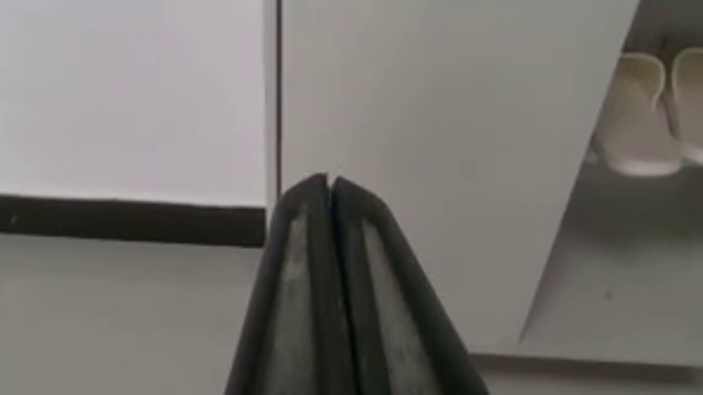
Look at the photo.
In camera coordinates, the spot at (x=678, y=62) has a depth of 78.8cm.
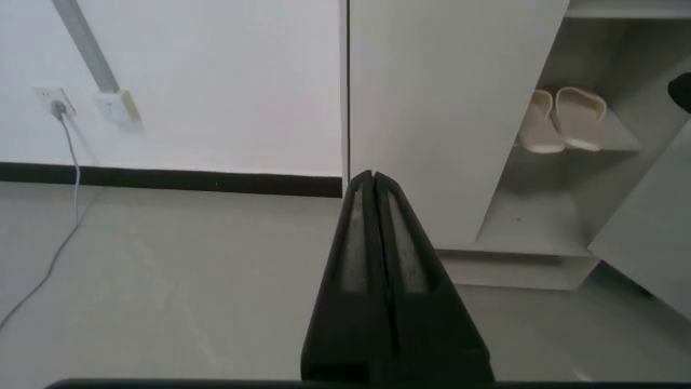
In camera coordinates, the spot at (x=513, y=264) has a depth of 83.0cm.
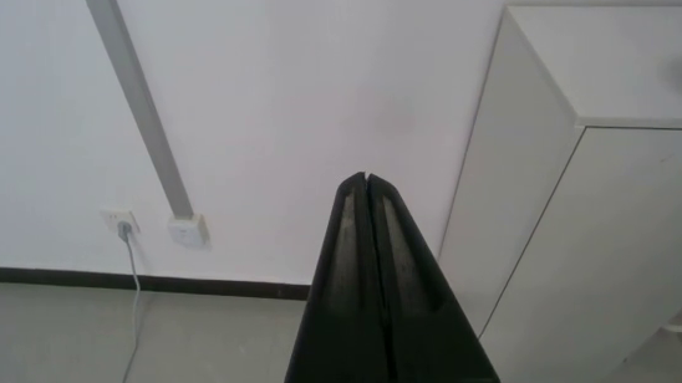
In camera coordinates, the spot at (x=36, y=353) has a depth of 99.1cm.
